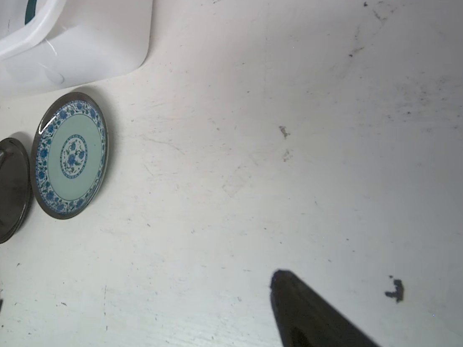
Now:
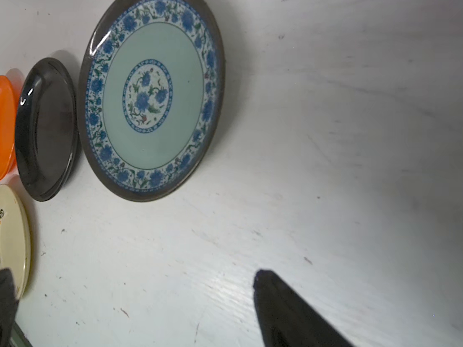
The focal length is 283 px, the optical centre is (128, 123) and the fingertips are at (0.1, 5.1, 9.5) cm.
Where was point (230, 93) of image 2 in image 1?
[112, 149]
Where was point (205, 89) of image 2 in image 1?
[102, 148]
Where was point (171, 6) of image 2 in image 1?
[85, 106]
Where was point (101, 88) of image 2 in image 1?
[46, 154]
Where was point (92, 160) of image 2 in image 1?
[40, 201]
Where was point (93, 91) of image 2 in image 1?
[41, 157]
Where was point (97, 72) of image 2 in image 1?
[44, 144]
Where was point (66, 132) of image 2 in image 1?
[20, 189]
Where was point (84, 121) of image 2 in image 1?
[35, 177]
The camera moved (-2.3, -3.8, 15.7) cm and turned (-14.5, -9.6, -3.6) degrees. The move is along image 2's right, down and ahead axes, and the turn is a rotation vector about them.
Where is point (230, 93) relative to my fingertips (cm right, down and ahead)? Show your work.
Same point in image 1: (112, 149)
Lens distortion: small
With the camera's turn undone = (112, 149) rotated by (14.5, 9.6, 3.6) degrees = (161, 77)
Shift in x = 161 − 230 = -69 px
Pixels from centre = 161 − 128 = 33 px
Depth = (focal length × move right − pixels from centre × move ahead) / shift = (283 × (-2.3) − 33 × 15.7) / (-69) = (-650.9 − 518.1) / (-69) = -1169 / (-69) = 16.9 cm
Right of the camera = (x − centre x) × depth / focal length = (230 − 128) × 16.9 / 283 = 6.1 cm
Down from the camera = (y − centre y) × depth / focal length = (93 − 123) × 16.9 / 283 = -1.8 cm
From the fingertips = (right, down, depth) − fingertips = (6.1, -1.8, 16.9) − (0.1, 5.1, 9.5) = (6.0, -6.9, 7.4) cm
Between the fingers? no
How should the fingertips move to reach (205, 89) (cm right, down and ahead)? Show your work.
Same point in image 1: (102, 148)
Lens distortion: small
With the camera's turn undone = (102, 148) rotated by (14.5, 9.6, 3.6) degrees = (150, 76)
Shift in x = 150 − 205 = -55 px
Pixels from centre = 150 − 128 = 22 px
Depth = (focal length × move right − pixels from centre × move ahead) / shift = (283 × (-2.3) − 22 × 15.7) / (-55) = (-650.9 − 345.4) / (-55) = -996.3 / (-55) = 18.1 cm
Right of the camera = (x − centre x) × depth / focal length = (205 − 128) × 18.1 / 283 = 4.9 cm
Down from the camera = (y − centre y) × depth / focal length = (89 − 123) × 18.1 / 283 = -2.2 cm
From the fingertips = (right, down, depth) − fingertips = (4.9, -2.2, 18.1) − (0.1, 5.1, 9.5) = (4.8, -7.3, 8.6) cm
Between the fingers? no
